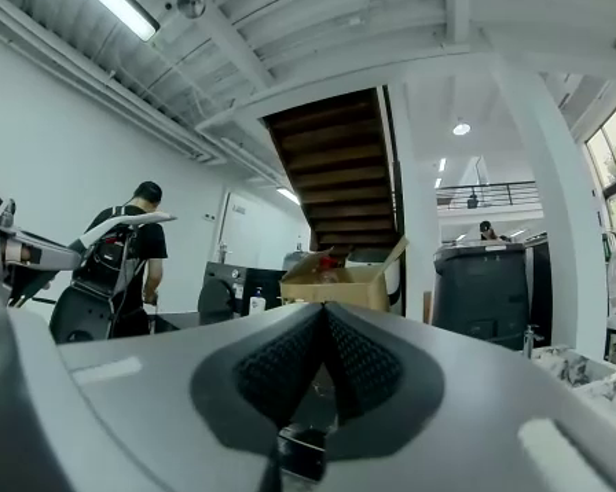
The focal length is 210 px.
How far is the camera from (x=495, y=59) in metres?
0.76

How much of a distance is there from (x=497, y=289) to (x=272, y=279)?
66.04 inches

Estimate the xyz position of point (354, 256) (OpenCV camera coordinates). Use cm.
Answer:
(44.4, 10.7, 200.9)

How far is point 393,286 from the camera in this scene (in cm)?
178.8

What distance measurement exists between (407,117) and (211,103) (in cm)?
212.6

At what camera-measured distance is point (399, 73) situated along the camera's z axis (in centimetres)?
114.9

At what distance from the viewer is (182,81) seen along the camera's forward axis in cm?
162.4

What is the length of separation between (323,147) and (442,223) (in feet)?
15.52

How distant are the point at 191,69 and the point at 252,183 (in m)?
2.29

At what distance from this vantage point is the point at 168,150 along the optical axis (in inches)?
92.35

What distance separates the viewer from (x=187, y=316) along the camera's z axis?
107.1 centimetres

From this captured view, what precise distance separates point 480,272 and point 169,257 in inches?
128.82

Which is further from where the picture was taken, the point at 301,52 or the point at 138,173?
the point at 138,173

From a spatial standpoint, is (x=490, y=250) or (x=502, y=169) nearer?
(x=490, y=250)

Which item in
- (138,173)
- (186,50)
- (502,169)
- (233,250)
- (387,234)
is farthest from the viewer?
(502,169)

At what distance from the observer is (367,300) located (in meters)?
0.96

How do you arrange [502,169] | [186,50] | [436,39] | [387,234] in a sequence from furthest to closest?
[502,169] > [387,234] > [186,50] > [436,39]

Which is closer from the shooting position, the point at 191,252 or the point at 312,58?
the point at 312,58

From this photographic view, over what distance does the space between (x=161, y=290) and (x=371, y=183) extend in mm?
3053

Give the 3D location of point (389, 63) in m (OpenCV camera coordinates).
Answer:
(0.587, -1.304, 1.081)

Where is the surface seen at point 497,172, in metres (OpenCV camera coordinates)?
(5.416, -1.873, 4.347)

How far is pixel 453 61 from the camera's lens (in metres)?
0.91

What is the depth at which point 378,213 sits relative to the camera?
2552mm
